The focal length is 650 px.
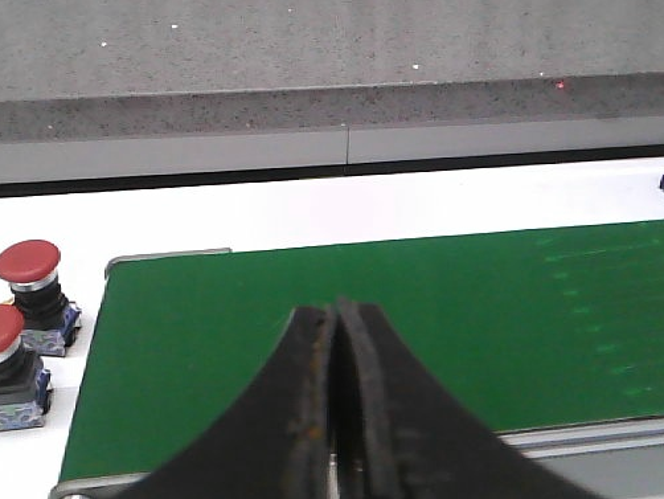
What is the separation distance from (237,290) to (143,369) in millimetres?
73

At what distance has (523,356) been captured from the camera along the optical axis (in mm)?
356

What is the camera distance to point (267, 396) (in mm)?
84

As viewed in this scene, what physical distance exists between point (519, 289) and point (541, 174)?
0.255m

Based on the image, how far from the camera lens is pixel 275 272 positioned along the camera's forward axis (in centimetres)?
40.9

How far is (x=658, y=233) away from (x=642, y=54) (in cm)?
24.4

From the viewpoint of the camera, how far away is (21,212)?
1.882 ft

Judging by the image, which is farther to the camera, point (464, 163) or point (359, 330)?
point (464, 163)

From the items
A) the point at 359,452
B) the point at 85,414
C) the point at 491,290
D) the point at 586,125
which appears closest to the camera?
the point at 359,452

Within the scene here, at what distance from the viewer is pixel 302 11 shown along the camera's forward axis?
69.4cm

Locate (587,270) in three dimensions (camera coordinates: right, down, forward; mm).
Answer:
(159, 13, 407)

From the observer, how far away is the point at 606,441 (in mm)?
332

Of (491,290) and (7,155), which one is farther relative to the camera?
(7,155)

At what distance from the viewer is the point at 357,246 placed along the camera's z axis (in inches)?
16.81

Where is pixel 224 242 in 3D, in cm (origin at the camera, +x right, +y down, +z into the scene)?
(-9.0, -0.6, 54.0)

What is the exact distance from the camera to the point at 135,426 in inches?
12.77

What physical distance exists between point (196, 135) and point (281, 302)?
247 mm

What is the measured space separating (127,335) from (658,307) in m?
0.304

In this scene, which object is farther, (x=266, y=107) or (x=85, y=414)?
(x=266, y=107)

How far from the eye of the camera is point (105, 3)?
0.711 metres

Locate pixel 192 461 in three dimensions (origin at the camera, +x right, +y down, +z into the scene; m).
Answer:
(-0.014, 0.021, 0.067)

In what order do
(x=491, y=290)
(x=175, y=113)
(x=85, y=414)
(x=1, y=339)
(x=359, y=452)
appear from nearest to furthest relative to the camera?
(x=359, y=452), (x=85, y=414), (x=1, y=339), (x=491, y=290), (x=175, y=113)

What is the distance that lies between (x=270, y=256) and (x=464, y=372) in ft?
0.475
